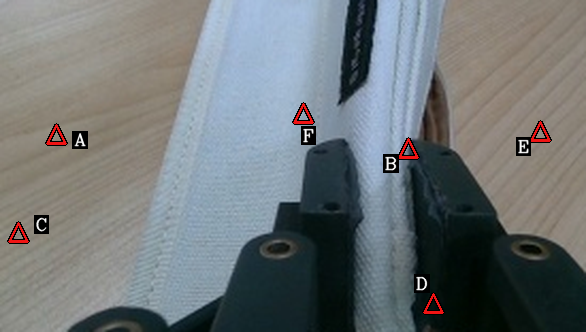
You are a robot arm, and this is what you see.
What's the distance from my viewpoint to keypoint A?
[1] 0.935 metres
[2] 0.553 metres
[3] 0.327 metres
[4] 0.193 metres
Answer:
4
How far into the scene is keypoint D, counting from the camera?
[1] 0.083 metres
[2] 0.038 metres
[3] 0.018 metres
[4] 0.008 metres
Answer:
1
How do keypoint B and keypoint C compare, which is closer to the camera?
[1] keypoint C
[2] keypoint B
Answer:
2
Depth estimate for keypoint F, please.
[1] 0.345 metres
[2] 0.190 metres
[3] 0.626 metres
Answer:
2
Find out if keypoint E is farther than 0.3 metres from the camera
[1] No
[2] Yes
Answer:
1
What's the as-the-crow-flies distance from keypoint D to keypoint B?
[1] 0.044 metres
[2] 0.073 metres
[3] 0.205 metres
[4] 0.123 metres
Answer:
1
